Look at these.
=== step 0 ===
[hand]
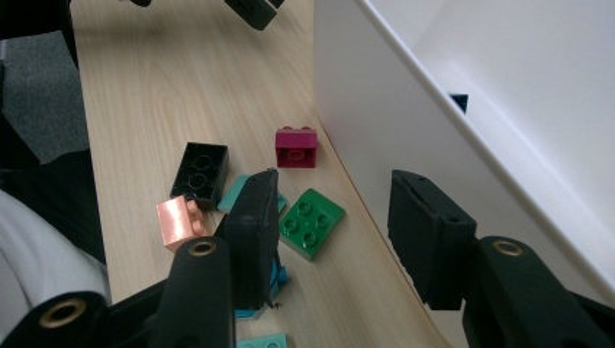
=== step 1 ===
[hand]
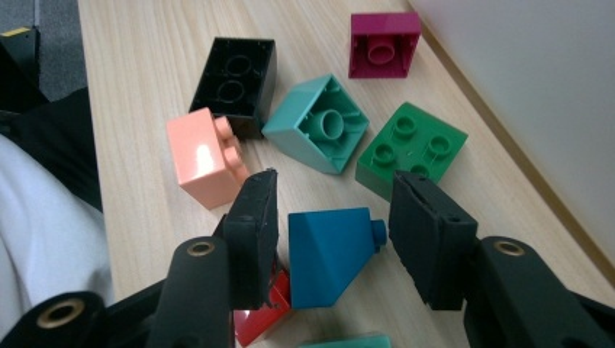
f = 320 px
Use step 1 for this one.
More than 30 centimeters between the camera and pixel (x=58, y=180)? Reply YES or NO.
NO

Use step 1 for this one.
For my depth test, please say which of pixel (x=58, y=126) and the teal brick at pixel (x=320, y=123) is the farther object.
pixel (x=58, y=126)

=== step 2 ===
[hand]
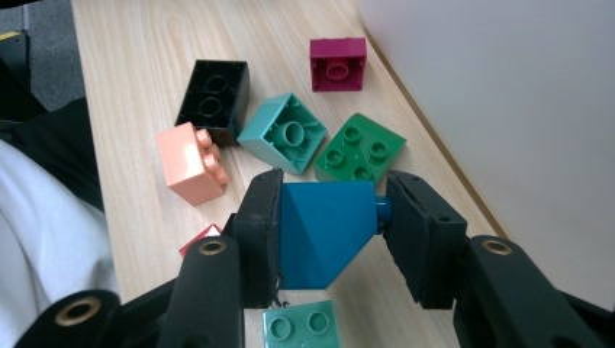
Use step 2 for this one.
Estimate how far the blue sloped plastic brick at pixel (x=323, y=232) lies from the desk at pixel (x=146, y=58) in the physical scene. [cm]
around 20 centimeters

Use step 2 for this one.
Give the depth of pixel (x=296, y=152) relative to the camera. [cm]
around 18 centimeters

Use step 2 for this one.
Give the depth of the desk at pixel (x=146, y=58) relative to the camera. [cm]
around 22 centimeters

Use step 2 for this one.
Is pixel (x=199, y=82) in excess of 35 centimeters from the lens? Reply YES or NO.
NO

